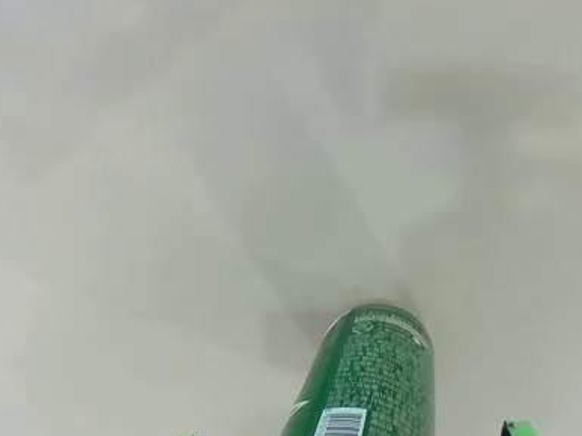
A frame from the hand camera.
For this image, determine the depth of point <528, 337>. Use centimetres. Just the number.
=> 22.8
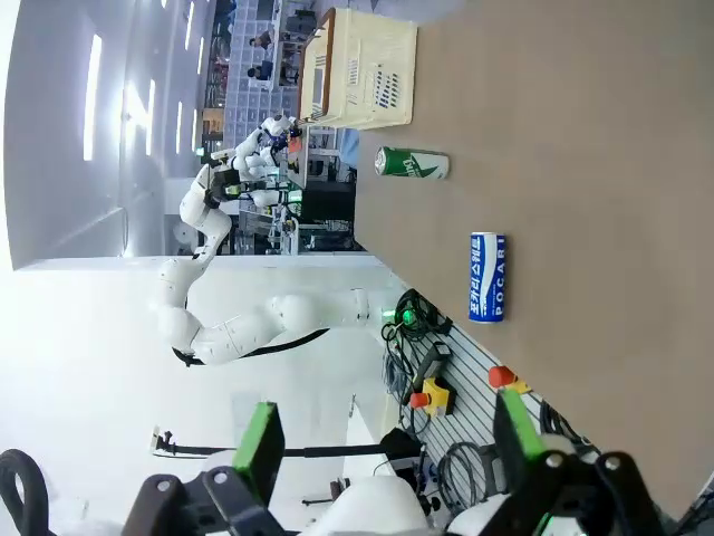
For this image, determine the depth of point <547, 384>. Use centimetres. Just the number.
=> 49.0
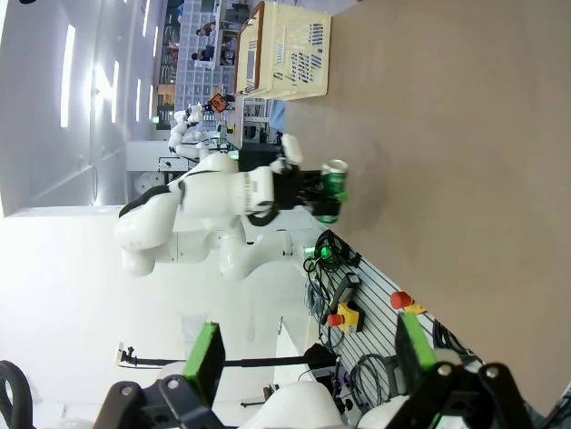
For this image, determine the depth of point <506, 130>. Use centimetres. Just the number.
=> 35.3
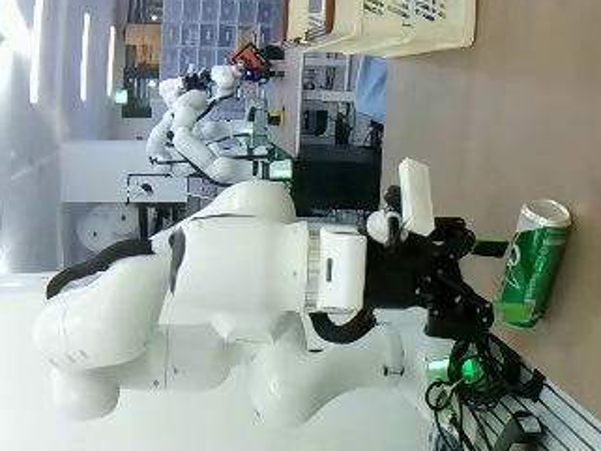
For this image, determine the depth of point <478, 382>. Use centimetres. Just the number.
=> 104.4
